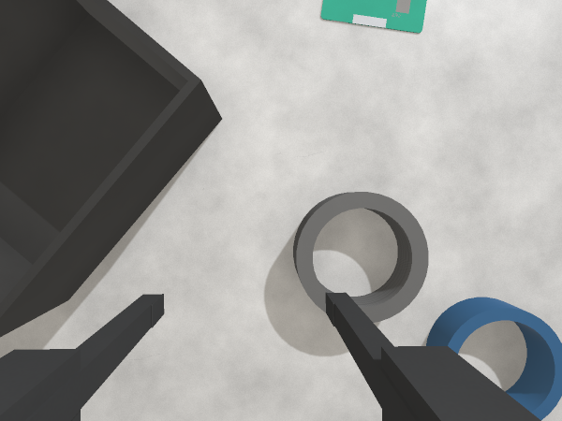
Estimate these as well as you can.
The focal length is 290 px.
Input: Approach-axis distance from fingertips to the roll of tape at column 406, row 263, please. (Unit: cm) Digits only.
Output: 7.2
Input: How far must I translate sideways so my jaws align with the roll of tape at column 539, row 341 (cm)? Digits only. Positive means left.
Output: -22.9
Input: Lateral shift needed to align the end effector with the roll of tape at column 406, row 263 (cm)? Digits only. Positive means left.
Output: -12.3
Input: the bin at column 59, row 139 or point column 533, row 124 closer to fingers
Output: bin
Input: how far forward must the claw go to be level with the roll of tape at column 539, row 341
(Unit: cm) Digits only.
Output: 7.2
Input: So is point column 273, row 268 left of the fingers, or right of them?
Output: right
